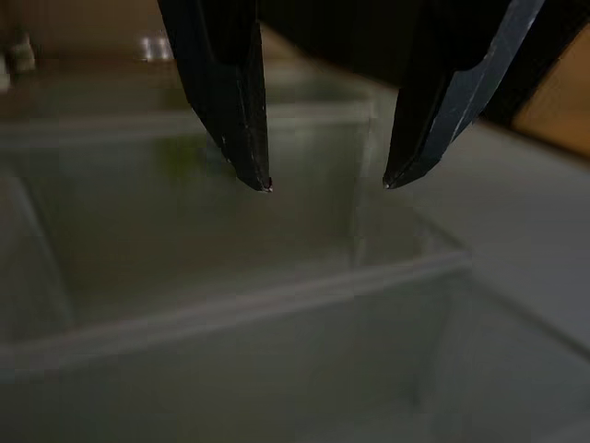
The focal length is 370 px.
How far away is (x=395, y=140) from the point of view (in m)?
0.101

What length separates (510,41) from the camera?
0.064 m

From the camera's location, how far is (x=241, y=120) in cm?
7.8

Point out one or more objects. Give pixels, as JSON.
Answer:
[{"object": "clear drawer", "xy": [231, 278]}]

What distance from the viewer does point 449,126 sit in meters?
0.079

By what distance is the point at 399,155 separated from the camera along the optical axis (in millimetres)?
97
